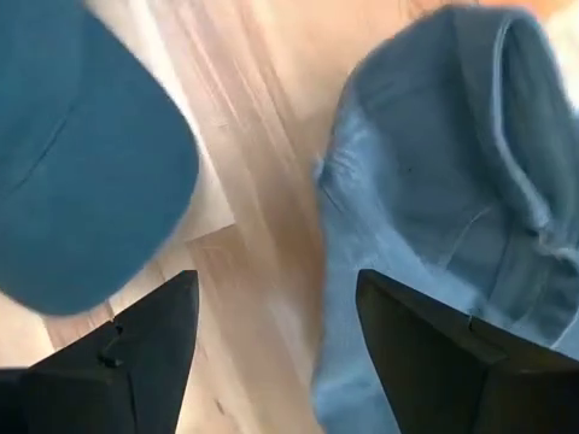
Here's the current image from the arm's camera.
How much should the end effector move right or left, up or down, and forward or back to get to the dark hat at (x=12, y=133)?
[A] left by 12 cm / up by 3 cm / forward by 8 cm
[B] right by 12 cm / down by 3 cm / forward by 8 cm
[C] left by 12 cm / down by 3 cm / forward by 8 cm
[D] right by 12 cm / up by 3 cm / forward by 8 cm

[A] left by 12 cm / up by 3 cm / forward by 8 cm

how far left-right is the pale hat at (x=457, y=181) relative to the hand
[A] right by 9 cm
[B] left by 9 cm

[A] right by 9 cm

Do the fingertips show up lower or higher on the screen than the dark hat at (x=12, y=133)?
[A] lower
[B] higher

[A] lower

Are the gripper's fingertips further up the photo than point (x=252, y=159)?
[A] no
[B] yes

[A] no

